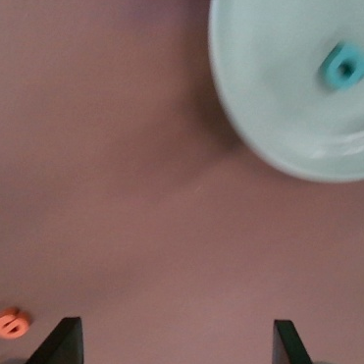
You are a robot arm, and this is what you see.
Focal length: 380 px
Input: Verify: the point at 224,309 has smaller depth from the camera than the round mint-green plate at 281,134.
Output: no
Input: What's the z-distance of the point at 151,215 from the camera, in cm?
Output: 28.2cm from the camera.
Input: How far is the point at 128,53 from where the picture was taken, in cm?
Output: Approximately 22.4cm.
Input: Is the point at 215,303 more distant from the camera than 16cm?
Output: yes
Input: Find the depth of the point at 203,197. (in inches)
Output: I'd estimate 11.0in.
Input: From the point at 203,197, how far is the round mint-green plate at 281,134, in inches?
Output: About 2.9in apart.
